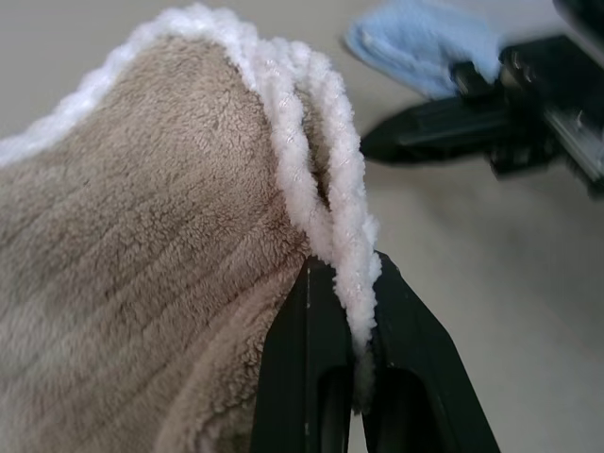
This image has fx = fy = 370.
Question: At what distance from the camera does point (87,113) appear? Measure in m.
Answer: Around 0.105 m.

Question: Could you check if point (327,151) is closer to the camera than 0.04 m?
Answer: Nope.

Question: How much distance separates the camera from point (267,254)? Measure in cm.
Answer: Around 9.6 cm.

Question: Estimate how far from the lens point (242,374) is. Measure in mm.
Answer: Around 72 mm.

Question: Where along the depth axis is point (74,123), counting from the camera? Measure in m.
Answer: Around 0.104 m.

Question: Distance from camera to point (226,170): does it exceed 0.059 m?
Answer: Yep.

